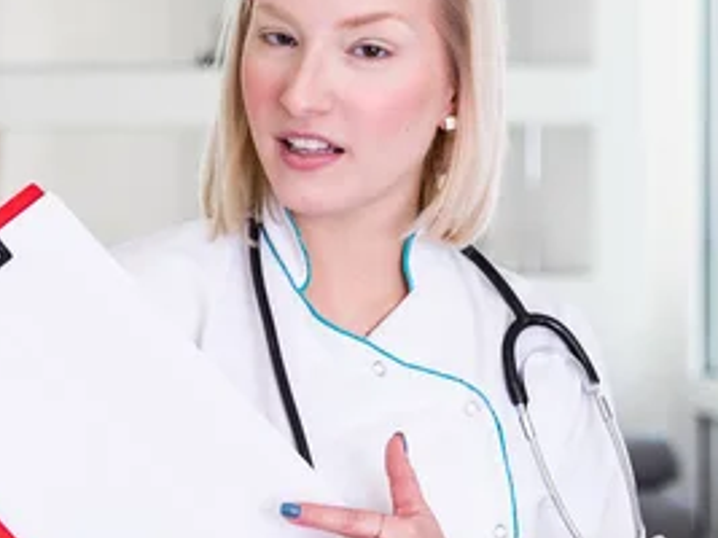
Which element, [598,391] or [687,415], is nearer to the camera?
[598,391]

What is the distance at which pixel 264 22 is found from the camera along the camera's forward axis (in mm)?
1369

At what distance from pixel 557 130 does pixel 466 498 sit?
3540mm

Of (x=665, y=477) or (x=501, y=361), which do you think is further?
(x=665, y=477)

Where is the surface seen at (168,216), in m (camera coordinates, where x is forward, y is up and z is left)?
(4.68, 0.10, 0.38)

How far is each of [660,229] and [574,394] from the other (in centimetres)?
347

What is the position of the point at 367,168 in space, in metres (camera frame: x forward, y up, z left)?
(1.37, 0.06, 0.00)

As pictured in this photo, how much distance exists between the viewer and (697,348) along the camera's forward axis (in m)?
4.86

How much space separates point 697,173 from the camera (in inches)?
192

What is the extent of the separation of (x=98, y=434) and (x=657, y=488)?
318 cm

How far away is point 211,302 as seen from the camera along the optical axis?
1.37 m

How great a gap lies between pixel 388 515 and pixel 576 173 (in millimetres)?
3639

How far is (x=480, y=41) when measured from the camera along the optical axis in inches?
54.7

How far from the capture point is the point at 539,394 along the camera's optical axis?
140 cm

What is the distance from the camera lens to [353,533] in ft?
4.03

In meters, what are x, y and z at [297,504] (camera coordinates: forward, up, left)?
(1.26, -0.13, 0.03)

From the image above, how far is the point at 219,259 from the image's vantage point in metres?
1.39

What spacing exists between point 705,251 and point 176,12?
120 cm

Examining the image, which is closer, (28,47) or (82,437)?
(82,437)

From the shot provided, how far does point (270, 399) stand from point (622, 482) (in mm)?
238

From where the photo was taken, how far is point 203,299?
1373 millimetres
